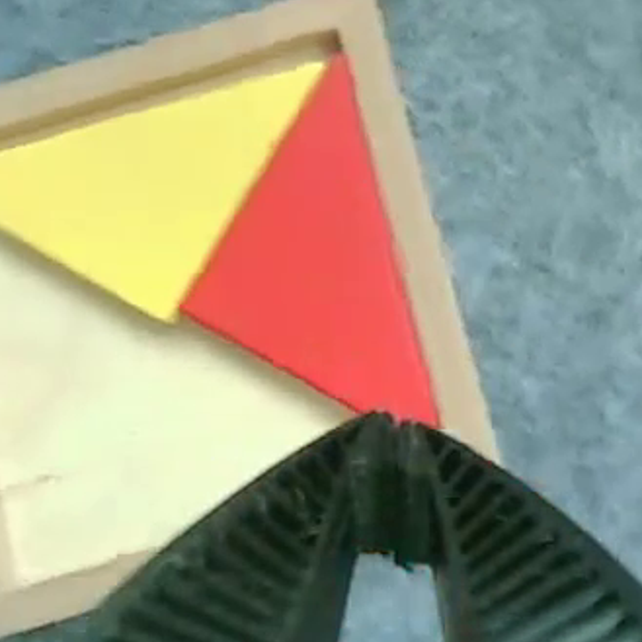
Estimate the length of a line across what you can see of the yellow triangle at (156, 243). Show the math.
True size ≈ 4.6 cm
Edges: (120, 116), (176, 313)
Size in the image = √((176 - 120)² + (313 - 116)²) = 205 px
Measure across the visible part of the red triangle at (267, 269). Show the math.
True size ≈ 4.5 cm
Edges: (193, 289), (391, 238)
Size in the image = √((391 - 193)² + (289 - 238)²) = 204 px
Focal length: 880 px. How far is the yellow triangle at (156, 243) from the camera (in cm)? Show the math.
Distance = focal length × true size / size in the image = 880 × 4.6 / 205 = 19.7 cm
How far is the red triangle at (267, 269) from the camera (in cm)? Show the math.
Distance = focal length × true size / size in the image = 880 × 4.5 / 204 = 19.4 cm
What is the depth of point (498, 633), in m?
0.086
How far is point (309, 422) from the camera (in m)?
0.195
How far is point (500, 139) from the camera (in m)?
0.202
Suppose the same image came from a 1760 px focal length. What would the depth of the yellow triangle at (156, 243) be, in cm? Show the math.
Distance = focal length × true size / size in the image = 1760 × 4.6 / 205 = 39.5 cm
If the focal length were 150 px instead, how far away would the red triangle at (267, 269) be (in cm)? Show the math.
Distance = focal length × true size / size in the image = 150 × 4.5 / 204 = 3.3 cm
